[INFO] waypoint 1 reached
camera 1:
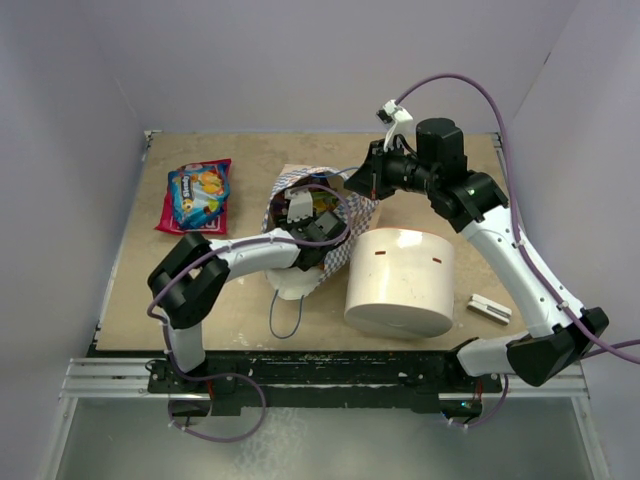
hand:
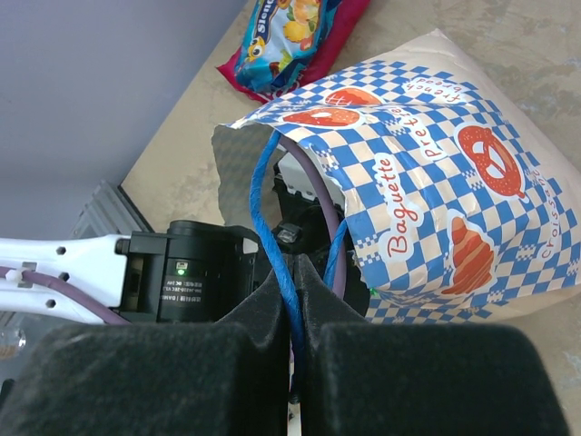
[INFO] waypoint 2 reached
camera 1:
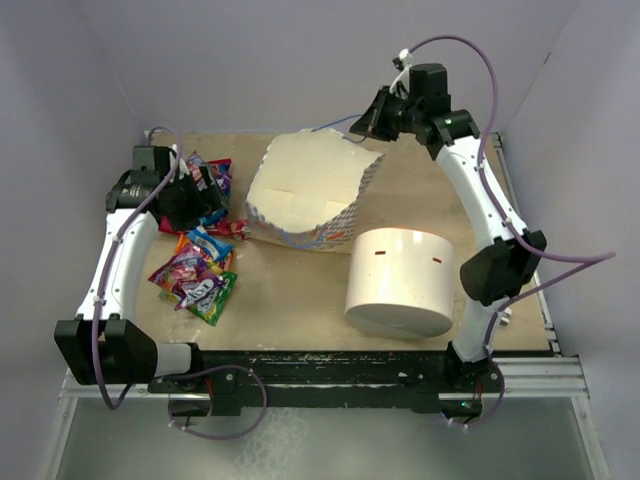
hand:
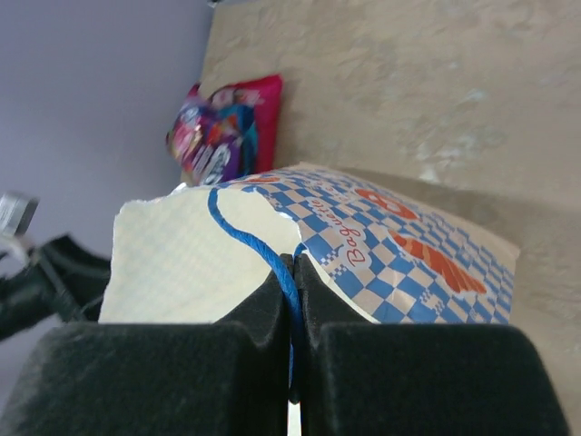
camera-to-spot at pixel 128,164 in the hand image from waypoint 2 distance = 718 mm
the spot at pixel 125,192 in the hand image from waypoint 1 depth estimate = 746 mm
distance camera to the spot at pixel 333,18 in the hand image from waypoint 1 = 506 mm
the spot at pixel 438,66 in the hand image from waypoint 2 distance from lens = 426 mm
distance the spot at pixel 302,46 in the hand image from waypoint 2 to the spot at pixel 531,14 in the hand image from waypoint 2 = 315 mm
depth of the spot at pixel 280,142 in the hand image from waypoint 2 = 588 mm
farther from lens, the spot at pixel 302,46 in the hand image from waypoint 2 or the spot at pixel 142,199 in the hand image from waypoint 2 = the spot at pixel 142,199 in the hand image from waypoint 2
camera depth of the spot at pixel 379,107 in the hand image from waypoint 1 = 226 mm
